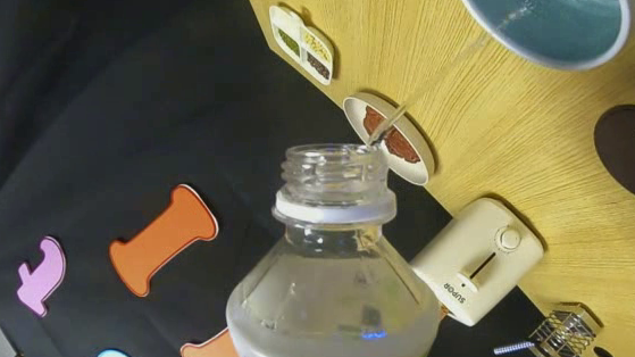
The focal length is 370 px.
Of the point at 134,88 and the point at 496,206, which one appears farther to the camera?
the point at 134,88

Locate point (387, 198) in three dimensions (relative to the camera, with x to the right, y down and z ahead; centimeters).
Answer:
(1.8, 0.6, 9.6)

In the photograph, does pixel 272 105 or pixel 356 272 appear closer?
pixel 356 272

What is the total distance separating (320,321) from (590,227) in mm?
429

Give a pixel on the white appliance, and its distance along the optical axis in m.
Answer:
[476,259], 0.441 m

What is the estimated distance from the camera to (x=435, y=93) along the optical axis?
0.46 meters

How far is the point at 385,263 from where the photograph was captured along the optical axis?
9.6 centimetres

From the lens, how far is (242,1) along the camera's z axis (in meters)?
0.97

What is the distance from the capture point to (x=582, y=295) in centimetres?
45.0

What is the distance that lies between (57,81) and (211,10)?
1.998 feet

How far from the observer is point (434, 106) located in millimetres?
481

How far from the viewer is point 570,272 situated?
45.1 cm

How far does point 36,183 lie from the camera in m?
0.94

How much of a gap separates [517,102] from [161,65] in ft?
3.08

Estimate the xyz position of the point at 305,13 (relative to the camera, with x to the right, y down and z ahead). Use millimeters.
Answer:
(-23, -313, 557)

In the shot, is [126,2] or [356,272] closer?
[356,272]

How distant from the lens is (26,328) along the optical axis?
834 millimetres

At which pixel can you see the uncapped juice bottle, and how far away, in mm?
(333, 337), 82 mm

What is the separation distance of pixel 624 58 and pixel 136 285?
3.228 ft
